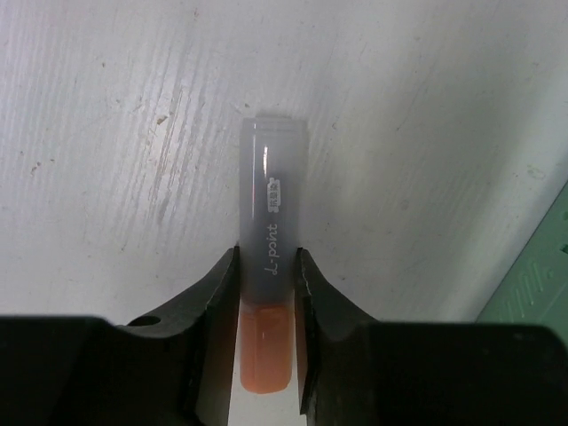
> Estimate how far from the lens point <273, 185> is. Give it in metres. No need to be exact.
0.14 m, roughly.
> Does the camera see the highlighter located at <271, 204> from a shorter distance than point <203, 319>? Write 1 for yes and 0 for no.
0
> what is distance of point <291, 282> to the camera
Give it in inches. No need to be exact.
About 6 in from the camera.
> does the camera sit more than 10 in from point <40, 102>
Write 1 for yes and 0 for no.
0
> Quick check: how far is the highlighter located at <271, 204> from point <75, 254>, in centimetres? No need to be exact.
roughly 9 cm
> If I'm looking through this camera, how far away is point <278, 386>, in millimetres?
Its depth is about 153 mm.
